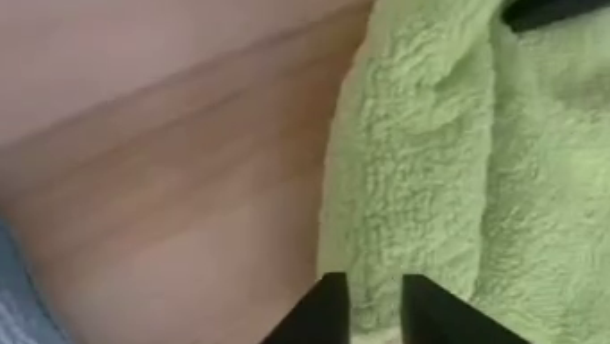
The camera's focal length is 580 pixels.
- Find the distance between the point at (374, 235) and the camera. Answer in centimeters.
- 12.8 cm.
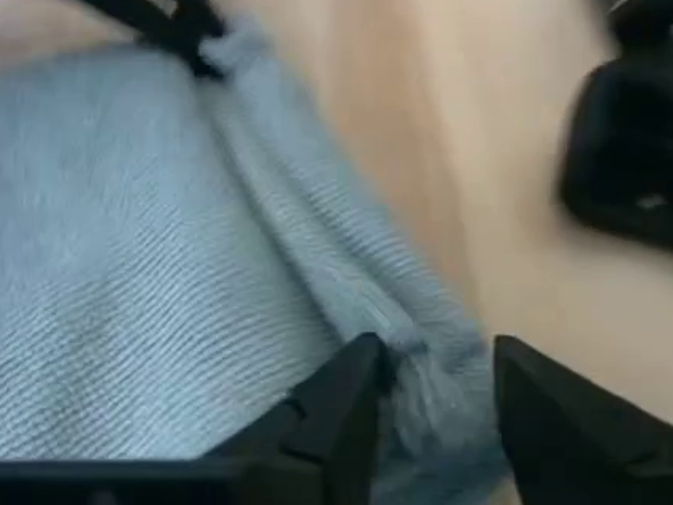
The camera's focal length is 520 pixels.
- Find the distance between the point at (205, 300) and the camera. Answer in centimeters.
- 12.0 cm.
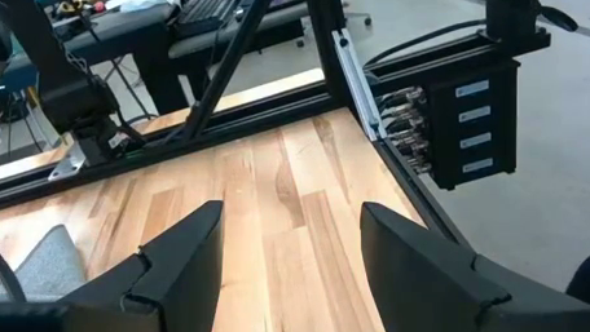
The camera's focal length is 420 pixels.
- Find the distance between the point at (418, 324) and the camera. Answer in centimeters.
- 8.0 cm.
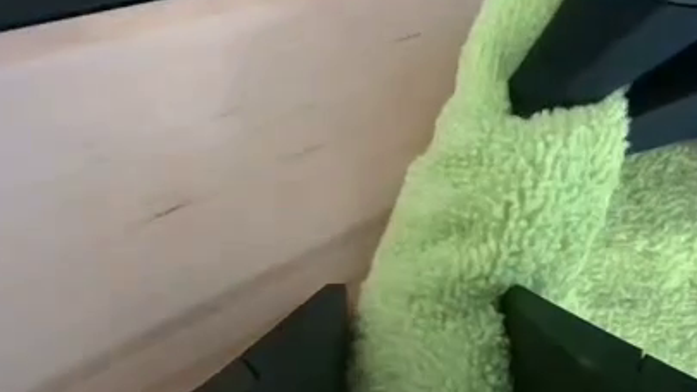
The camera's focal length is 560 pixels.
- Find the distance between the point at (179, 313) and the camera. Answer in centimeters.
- 10.3 cm.
